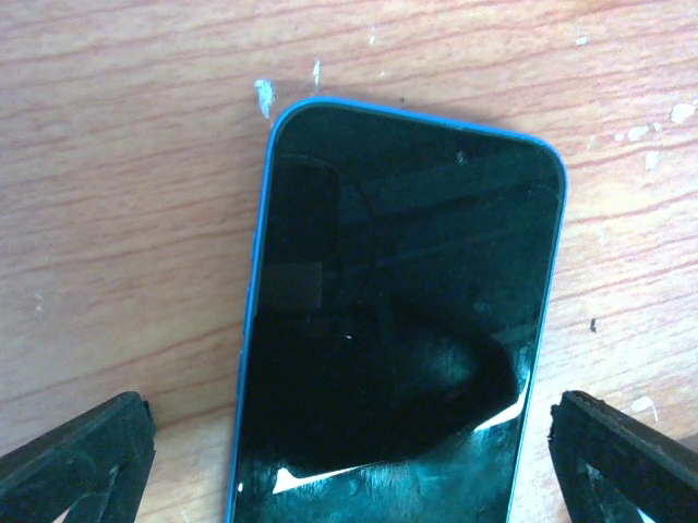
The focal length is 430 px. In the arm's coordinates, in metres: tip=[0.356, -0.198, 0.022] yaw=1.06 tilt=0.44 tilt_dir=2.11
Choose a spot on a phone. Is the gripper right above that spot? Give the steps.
Phone: at (406, 240)
Going straight down, the gripper lands at: (347, 410)
Gap right in the picture ≈ 0.013 m
Gap up in the picture ≈ 0.040 m
Picture right, in the arm's axes = (cos(yaw), sin(yaw)) = (cos(1.06), sin(1.06)) = (0.489, 0.872)
Picture up, in the arm's axes = (-sin(yaw), cos(yaw)) = (-0.872, 0.489)
Move = gap right × picture right + gap up × picture up = 0.013 × (0.489, 0.872) + 0.040 × (-0.872, 0.489) = (-0.029, 0.031) m
Goal = tip + move = (0.356, -0.198) + (-0.029, 0.031) = (0.327, -0.167) m
Length of the move = √((-0.029)² + 0.031²) = 0.042 m
Lined up (within 0.02 m)? 0.042 ≥ 0.02, so no
